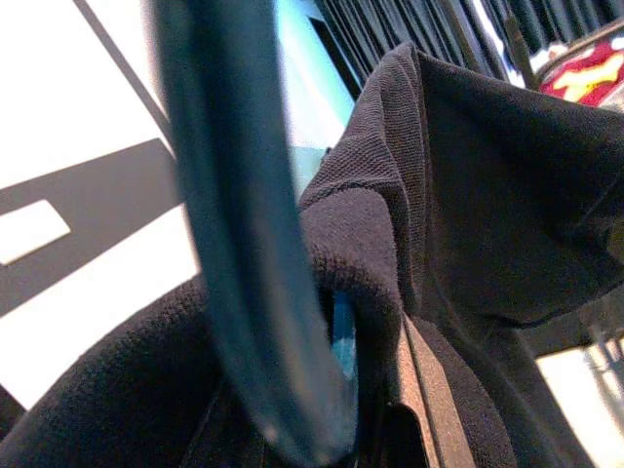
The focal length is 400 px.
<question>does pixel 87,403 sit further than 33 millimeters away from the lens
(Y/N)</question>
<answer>Y</answer>
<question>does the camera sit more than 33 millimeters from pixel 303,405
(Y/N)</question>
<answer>Y</answer>
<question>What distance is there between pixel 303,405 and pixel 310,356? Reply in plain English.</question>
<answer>The 3D distance between pixel 303,405 and pixel 310,356 comes to 8 millimeters.</answer>
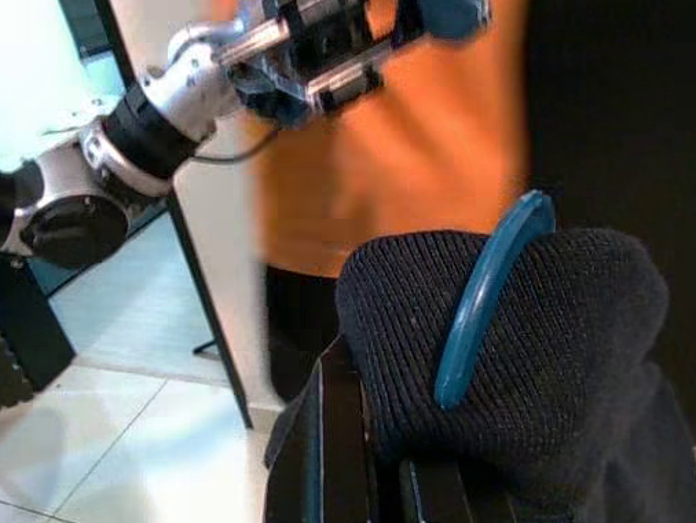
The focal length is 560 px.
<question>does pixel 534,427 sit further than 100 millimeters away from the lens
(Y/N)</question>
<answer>N</answer>
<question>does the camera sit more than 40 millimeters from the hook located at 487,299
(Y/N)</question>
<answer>Y</answer>
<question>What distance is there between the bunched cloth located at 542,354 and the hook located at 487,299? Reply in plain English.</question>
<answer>The 3D distance between the bunched cloth located at 542,354 and the hook located at 487,299 comes to 10 millimeters.</answer>
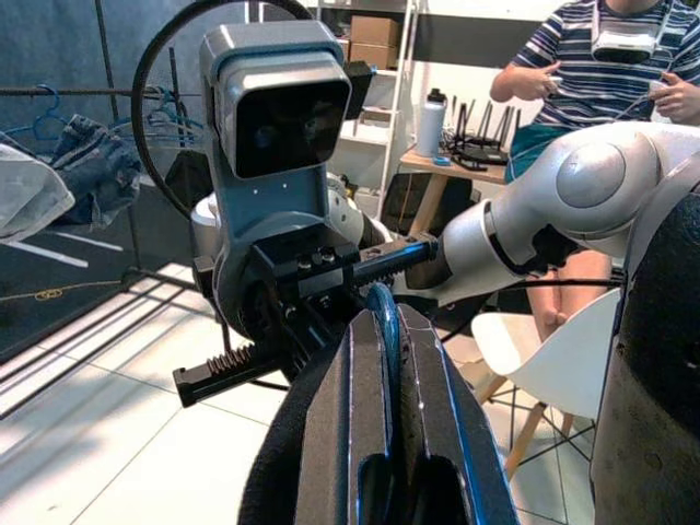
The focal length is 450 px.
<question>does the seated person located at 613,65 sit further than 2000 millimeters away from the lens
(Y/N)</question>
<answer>N</answer>
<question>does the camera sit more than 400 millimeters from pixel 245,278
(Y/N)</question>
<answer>N</answer>
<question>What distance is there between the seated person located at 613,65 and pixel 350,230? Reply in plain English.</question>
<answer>The 3D distance between the seated person located at 613,65 and pixel 350,230 comes to 1197 millimeters.</answer>
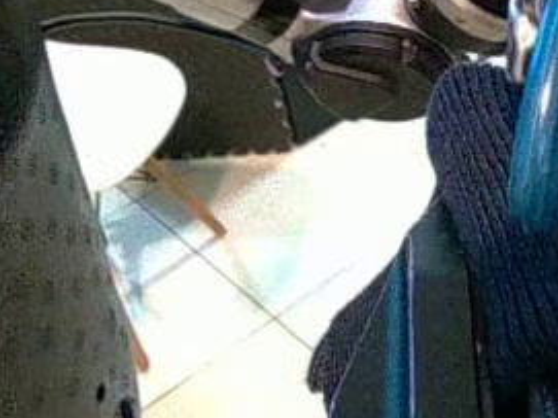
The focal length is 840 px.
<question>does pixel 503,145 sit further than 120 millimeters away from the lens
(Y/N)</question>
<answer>N</answer>
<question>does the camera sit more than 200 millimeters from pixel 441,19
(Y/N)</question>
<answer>Y</answer>
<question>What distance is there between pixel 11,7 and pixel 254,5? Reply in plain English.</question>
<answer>The 3D distance between pixel 11,7 and pixel 254,5 comes to 107 millimeters.</answer>
